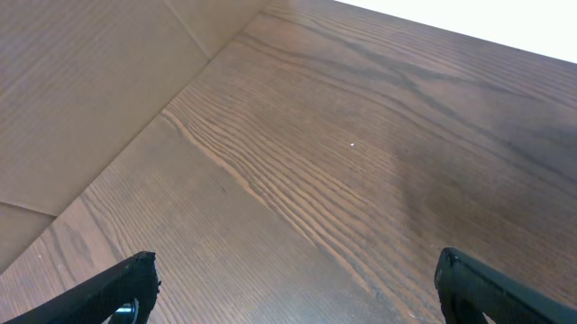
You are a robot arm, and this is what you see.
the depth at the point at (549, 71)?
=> 34.6 cm.
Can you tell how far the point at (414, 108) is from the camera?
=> 37.7 cm.
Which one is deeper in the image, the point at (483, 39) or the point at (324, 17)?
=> The point at (324, 17).
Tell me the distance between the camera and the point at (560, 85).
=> 33.5 cm.
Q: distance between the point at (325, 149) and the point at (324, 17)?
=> 26.7 cm.
